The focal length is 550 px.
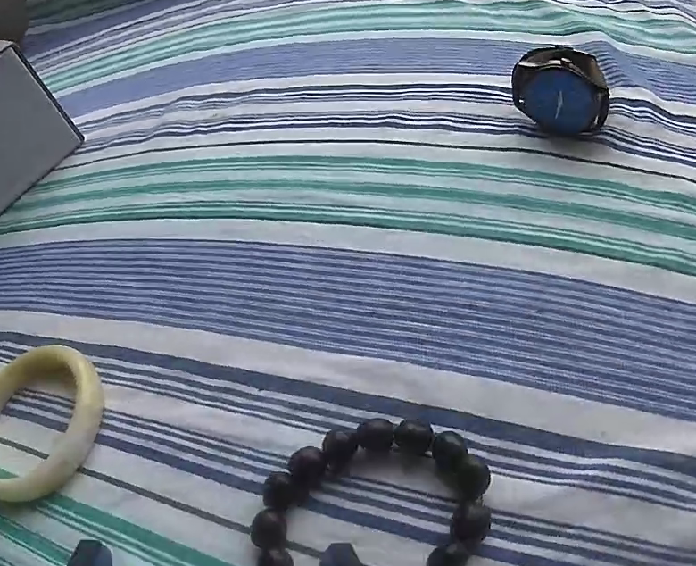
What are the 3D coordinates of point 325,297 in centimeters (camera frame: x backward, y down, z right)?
(-22.9, 0.6, -0.9)

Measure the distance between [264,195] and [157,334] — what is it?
9.1 cm

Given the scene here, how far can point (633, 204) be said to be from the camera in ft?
0.751

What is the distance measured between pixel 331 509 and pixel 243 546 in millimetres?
33

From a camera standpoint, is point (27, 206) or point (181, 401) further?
point (27, 206)

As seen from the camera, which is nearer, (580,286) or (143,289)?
(580,286)

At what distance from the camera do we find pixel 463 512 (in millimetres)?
157

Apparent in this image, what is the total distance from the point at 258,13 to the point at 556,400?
41.1 cm

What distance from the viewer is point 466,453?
0.169 meters

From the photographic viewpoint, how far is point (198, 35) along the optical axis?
44.7 cm

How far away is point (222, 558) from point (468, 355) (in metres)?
0.113

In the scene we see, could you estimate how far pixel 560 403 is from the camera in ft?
0.587

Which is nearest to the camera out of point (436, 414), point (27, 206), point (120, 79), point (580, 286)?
point (436, 414)

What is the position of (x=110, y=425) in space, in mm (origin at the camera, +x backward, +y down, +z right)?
(-209, 58, -99)

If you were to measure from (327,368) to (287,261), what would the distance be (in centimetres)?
6.1

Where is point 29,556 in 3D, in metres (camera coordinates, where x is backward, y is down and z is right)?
(-0.174, 0.108, -0.127)

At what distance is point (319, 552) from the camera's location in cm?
16.1

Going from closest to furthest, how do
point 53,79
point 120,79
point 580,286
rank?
1. point 580,286
2. point 120,79
3. point 53,79

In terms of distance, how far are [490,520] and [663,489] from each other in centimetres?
6.2

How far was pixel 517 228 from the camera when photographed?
0.232 metres

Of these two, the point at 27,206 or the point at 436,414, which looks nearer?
the point at 436,414

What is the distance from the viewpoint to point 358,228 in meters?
0.250

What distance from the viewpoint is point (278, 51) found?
1.265 feet
